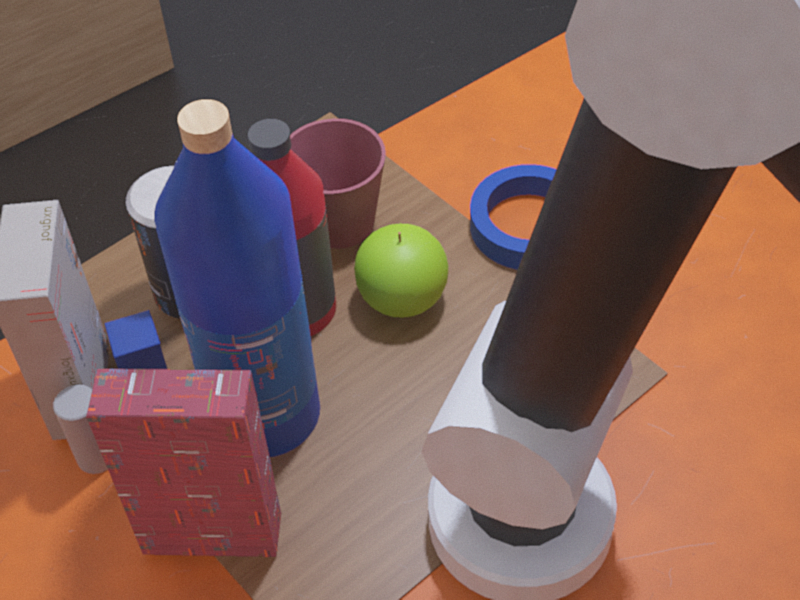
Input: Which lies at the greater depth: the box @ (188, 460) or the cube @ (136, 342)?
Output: The cube
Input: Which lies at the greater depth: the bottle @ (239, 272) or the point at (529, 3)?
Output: The point at (529, 3)
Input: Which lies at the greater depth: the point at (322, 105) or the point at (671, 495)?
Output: The point at (322, 105)
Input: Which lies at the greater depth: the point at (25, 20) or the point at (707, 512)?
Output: The point at (25, 20)
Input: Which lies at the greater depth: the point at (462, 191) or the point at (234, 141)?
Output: The point at (462, 191)
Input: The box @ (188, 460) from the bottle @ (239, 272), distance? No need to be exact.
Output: 0.13 m
